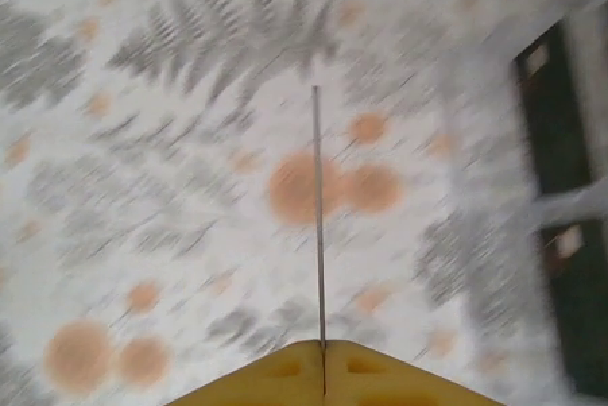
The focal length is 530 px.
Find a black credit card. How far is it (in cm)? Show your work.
Pixel: (548, 95)
Edges: (537, 39), (567, 190)
Apparent size = sqrt((567 - 537)**2 + (190 - 39)**2) = 154 px
Physical size ~ 8.5 cm
Depth = focal length * physical size / apparent size = 530 * 8.5 / 154 = 29.3 cm
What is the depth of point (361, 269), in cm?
31.5
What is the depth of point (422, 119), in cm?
33.2
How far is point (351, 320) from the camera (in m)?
0.31
